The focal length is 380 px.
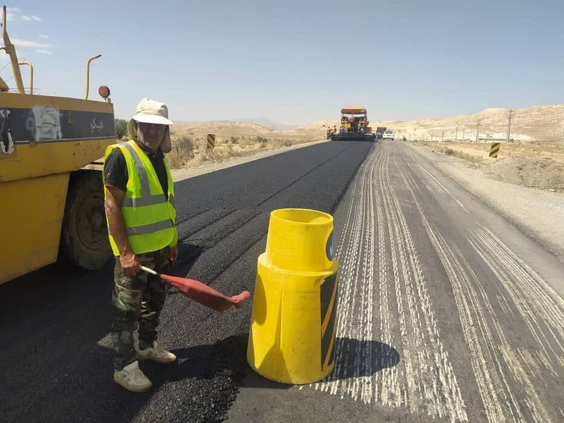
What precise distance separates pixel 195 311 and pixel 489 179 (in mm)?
14077

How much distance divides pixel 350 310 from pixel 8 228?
3.20m

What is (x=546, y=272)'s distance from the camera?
5097 millimetres

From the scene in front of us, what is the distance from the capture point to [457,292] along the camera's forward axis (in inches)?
173

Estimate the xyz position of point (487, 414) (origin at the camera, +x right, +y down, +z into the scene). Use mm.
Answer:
(1382, 1363, 2536)

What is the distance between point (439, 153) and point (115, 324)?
28.0m

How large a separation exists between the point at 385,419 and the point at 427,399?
403mm

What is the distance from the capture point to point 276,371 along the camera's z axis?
8.95ft

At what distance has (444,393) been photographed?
2.73 metres

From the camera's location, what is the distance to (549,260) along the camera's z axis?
18.4ft

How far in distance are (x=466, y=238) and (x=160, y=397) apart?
568 cm

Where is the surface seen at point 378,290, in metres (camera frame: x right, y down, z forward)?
(1.11, 0.91, 4.33)

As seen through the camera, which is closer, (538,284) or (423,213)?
(538,284)

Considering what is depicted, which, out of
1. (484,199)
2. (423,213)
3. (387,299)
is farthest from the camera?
(484,199)

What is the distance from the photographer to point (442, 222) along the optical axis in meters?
7.46

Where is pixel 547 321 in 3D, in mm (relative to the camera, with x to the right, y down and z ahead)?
(2684, 1109, 3814)

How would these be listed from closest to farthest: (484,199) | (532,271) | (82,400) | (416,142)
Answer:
1. (82,400)
2. (532,271)
3. (484,199)
4. (416,142)

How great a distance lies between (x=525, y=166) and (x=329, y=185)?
10.1m

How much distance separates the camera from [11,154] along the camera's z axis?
311 cm

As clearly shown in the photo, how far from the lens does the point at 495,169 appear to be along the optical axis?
1645 centimetres

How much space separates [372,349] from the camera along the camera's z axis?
3.24 metres

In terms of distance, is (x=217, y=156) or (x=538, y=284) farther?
(x=217, y=156)

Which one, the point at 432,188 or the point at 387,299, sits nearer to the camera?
the point at 387,299
